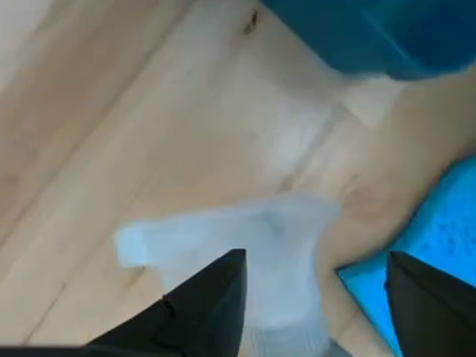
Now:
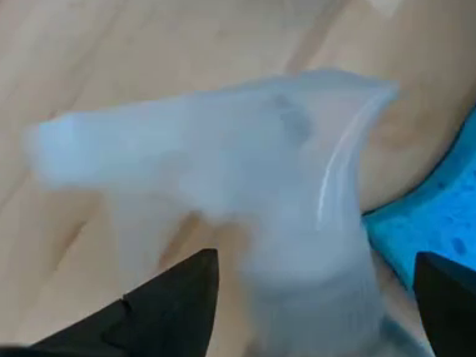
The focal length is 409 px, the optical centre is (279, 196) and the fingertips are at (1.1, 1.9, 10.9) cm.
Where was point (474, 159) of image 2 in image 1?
[422, 236]
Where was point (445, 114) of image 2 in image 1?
[407, 198]
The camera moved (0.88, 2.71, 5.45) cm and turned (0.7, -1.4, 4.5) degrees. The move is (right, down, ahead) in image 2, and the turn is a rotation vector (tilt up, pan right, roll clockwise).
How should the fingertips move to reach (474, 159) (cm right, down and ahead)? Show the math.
In image 1: (422, 236)
Lens distortion: small
Without the rotation = (422, 236) rotated by (-0.7, 1.4, -4.5) degrees = (436, 230)
Parallax in y = 230 - 159 = 71 px
Pixels from centre = 230 - 196 = 34 px
Depth = (focal length · move down - pixels from centre · move ahead) / parallax = (409 · 2.71 - 34 · 5.45) / 71 = (1108.39 - 185.3) / 71 = 923.09 / 71 = 13.0 cm
Right of the camera = (x - centre x) · depth / focal length = (474 - 279) · 13.0 / 409 = 6.2 cm
Down from the camera = (y - centre y) · depth / focal length = (159 - 196) · 13.0 / 409 = -1.2 cm
Offset = (right, down, depth) - fingertips = (6.2, -1.2, 13.0) - (1.1, 1.9, 10.9) = (5.1, -3.1, 2.1) cm
Between the fingers? no
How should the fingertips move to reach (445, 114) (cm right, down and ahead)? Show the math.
In image 1: (407, 198)
Lens distortion: small
Without the rotation = (407, 198) rotated by (-0.7, 1.4, -4.5) degrees = (418, 193)
Parallax in y = 193 - 114 = 79 px
Pixels from centre = 193 - 196 = -3 px
Depth = (focal length · move down - pixels from centre · move ahead) / parallax = (409 · 2.71 - (-3) · 5.45) / 79 = (1108.39 - (-16.35)) / 79 = 1124.74 / 79 = 14.2 cm
Right of the camera = (x - centre x) · depth / focal length = (445 - 279) · 14.2 / 409 = 5.8 cm
Down from the camera = (y - centre y) · depth / focal length = (114 - 196) · 14.2 / 409 = -2.8 cm
Offset = (right, down, depth) - fingertips = (5.8, -2.8, 14.2) - (1.1, 1.9, 10.9) = (4.7, -4.7, 3.3) cm
Between the fingers? no
